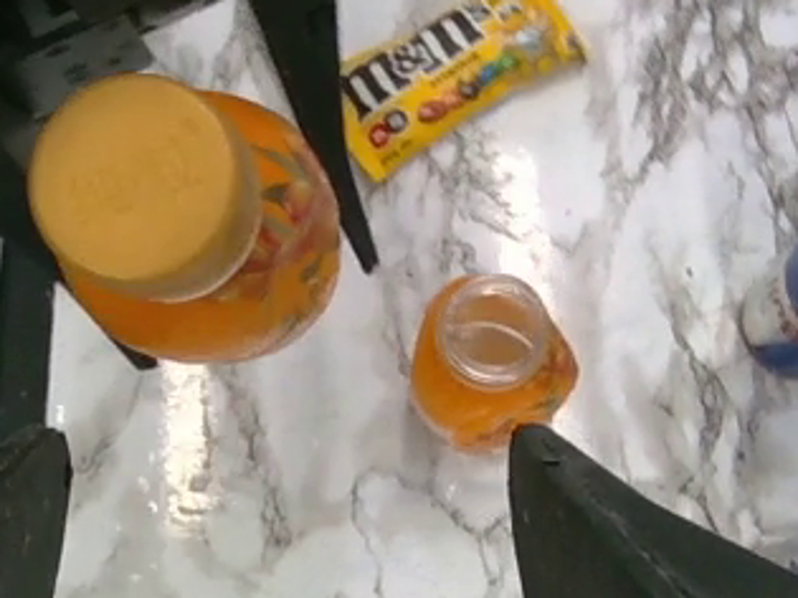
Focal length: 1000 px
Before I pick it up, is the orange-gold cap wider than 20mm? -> yes
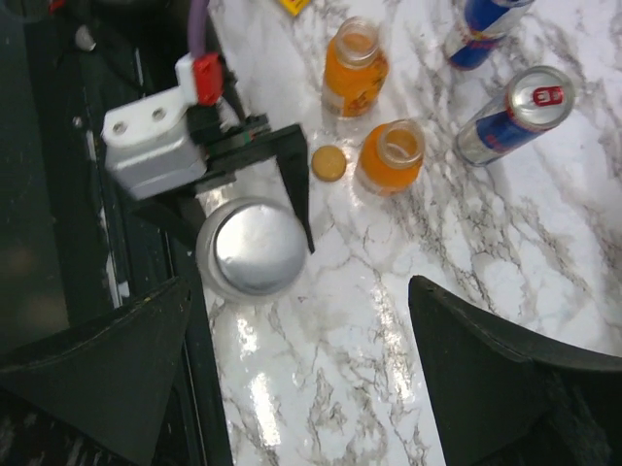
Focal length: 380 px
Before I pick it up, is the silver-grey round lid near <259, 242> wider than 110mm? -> no
